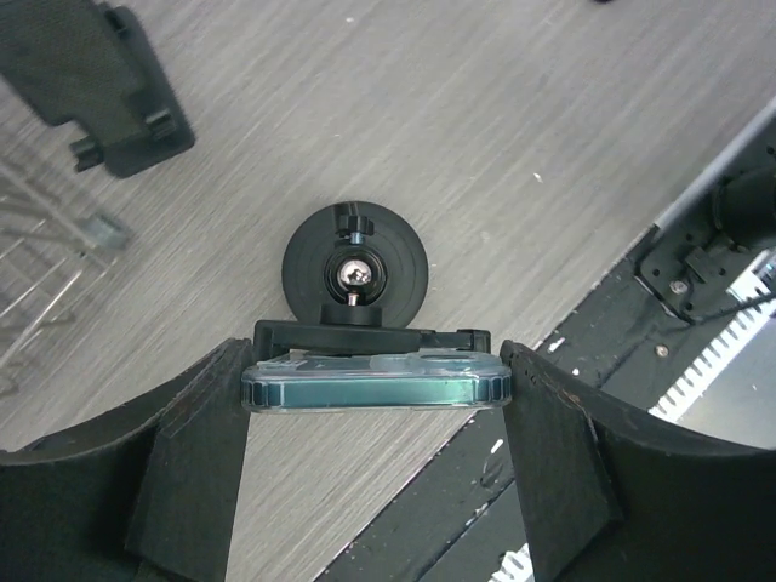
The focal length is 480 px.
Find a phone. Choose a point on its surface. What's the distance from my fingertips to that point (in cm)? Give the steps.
Where the fingertips would meet: at (378, 352), depth ≈ 14.9 cm
Phone: at (427, 378), depth ≈ 12.0 cm
Ahead = object depth - fingertip depth = 12.0 - 14.9 = -2.9 cm
Right of the fingertips ≈ 1.3 cm
Down from the fingertips ≈ 0.3 cm
Straight-line distance = √(ahead² + right² + down²) = √((-2.9)² + 1.3² + 0.3²) = 3.2 cm
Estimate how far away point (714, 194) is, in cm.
37.9
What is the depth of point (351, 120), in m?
0.371
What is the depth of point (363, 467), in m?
0.377
